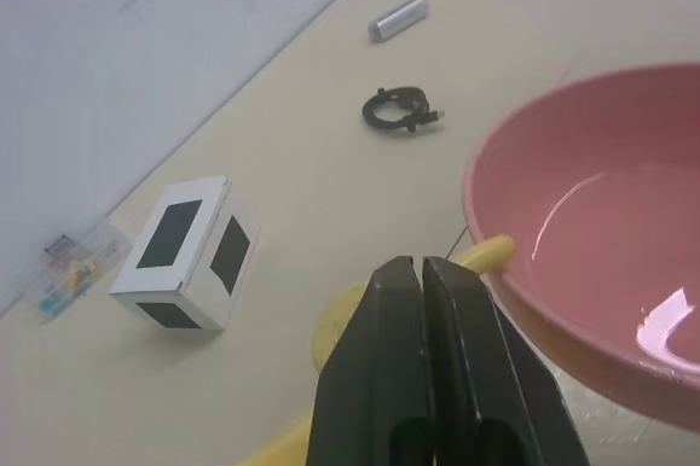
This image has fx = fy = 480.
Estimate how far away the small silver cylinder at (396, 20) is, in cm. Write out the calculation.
Actual size ~ 8.3 cm
Endpoints: (370, 36), (426, 3)
Size in the image = sqrt((426 - 370)**2 + (36 - 3)**2) = 65 px
Distance from the camera = focal length * actual size / size in the image = 480 * 8.3 / 65 = 61.3 cm
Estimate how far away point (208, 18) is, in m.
0.60
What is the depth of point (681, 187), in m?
0.20
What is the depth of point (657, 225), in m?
0.20
